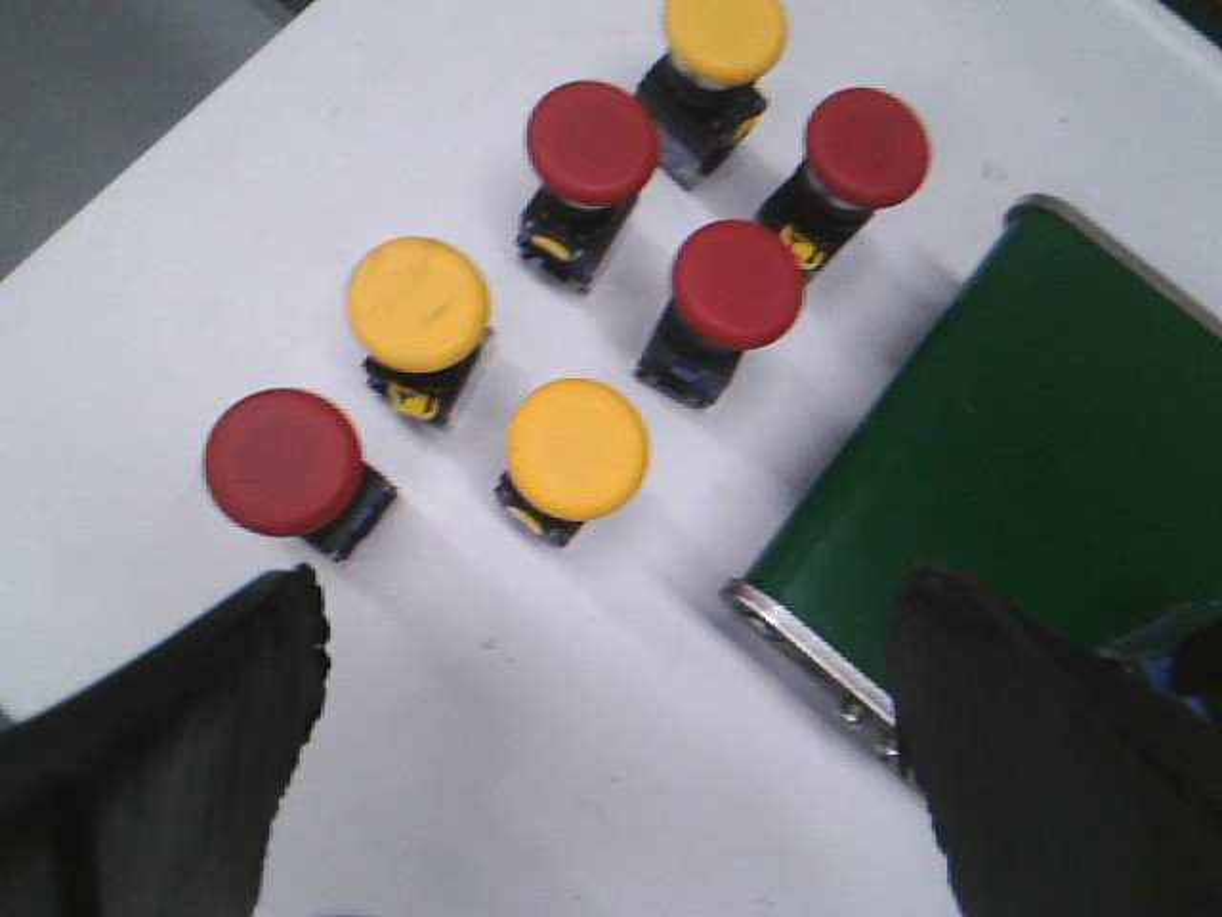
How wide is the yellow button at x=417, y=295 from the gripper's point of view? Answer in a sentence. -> A gripper closing on the yellow button at x=417, y=295 needs an opening of about 3.6 cm.
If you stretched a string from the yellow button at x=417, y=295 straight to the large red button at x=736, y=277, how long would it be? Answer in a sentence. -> Taking depth into account, the yellow button at x=417, y=295 and the large red button at x=736, y=277 are 8.8 cm apart.
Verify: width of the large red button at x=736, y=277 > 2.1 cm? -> yes
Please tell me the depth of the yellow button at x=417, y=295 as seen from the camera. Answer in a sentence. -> The yellow button at x=417, y=295 sits 25.0 cm from the camera.
